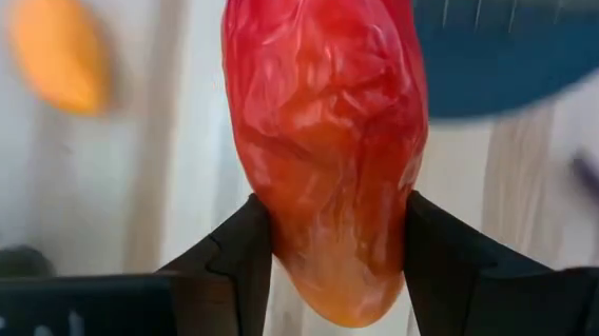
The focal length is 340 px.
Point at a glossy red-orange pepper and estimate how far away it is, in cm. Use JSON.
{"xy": [325, 125], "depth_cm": 8.0}
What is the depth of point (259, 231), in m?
0.082
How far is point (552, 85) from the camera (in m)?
0.268
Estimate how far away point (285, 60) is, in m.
0.081
